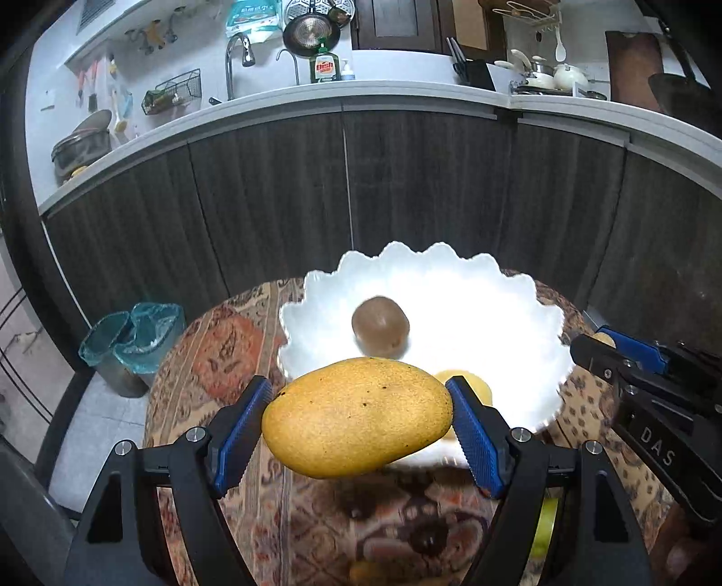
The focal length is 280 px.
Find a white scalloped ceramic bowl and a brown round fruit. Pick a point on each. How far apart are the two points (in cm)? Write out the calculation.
White scalloped ceramic bowl: pixel (479, 320), depth: about 31.1 cm
Brown round fruit: pixel (379, 324), depth: about 26.6 cm
Offset across the image: about 12.6 cm
Depth offset = 31.1 - 26.6 = 4.5 cm
Total distance = sqrt(offset across the image^2 + depth offset^2) = sqrt(12.6^2 + 4.5^2) = 13.4 cm
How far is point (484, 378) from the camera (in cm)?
25.6
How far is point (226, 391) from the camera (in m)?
0.262
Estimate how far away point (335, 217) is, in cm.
68.7
